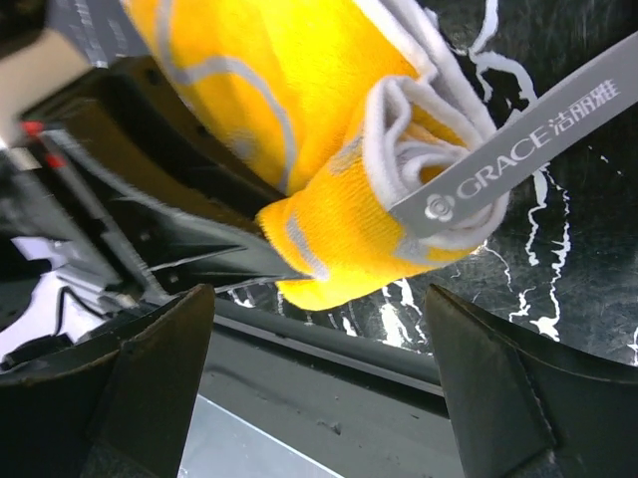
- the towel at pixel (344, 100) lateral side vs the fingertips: right
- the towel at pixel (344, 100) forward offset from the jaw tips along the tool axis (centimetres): 6.6
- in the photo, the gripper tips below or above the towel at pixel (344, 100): below
